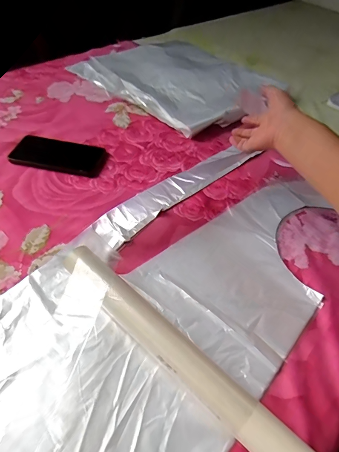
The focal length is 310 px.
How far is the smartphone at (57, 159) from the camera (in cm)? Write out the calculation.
Edges: (13, 149), (104, 165)
Actual size across the line of sight ~ 17.2 cm
Apparent size = sqrt((104 - 13)**2 + (165 - 149)**2) = 92 px
Distance = focal length * actual size / apparent size = 310 * 17.2 / 92 = 58.0 cm
